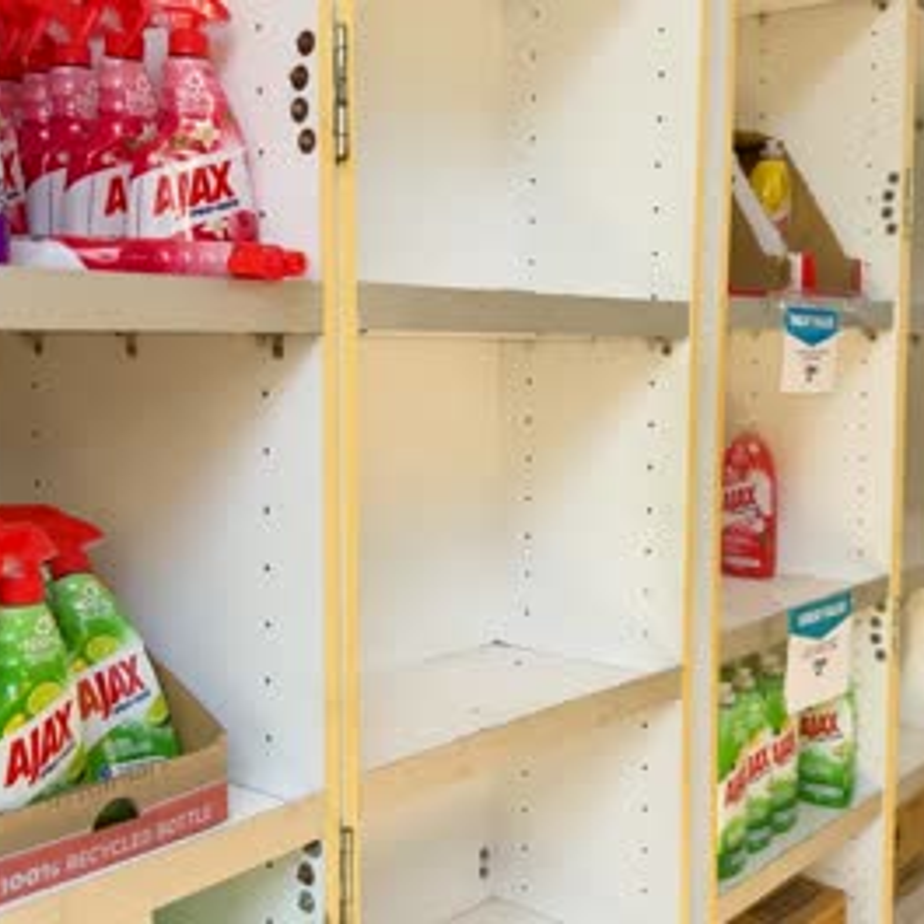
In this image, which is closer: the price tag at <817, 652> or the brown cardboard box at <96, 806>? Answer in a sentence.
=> The brown cardboard box is nearer the lens.
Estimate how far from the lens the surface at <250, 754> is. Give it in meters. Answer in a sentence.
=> It's roughly 1.93 metres from the lens.
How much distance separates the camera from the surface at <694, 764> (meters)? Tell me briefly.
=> Somewhere near 2.48 metres.
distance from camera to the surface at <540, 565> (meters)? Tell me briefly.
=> About 2.59 metres from the camera.
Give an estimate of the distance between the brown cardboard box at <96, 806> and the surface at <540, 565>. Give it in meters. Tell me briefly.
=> Around 1.00 metres.
